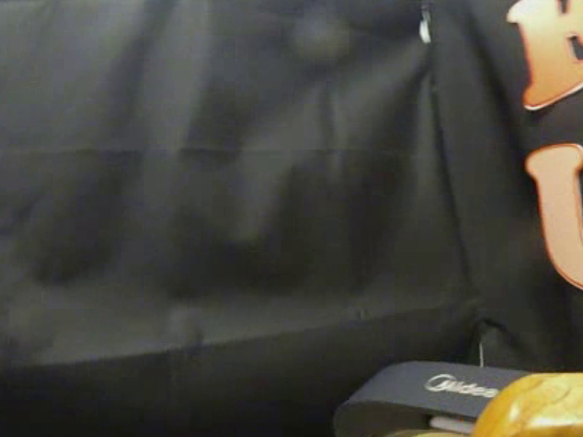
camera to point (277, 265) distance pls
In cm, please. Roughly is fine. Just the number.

101

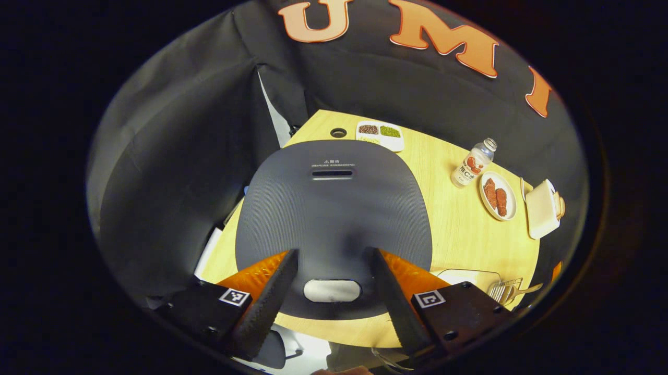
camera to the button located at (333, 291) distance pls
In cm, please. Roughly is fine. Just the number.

13

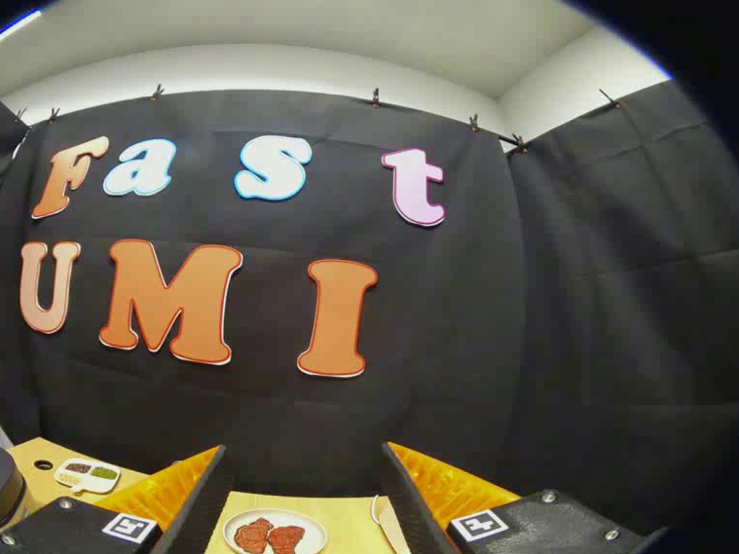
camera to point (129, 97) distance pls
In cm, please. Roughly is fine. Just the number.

73

